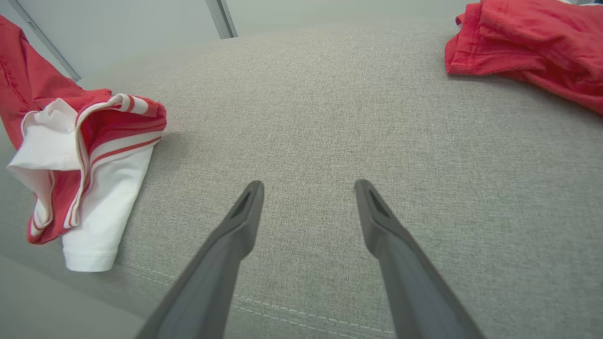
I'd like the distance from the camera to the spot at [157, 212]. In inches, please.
7.8 in
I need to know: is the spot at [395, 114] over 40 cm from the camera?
no
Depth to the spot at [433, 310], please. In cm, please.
5.5 cm
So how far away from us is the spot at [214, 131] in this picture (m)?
0.230 m
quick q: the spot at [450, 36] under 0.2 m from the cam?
no
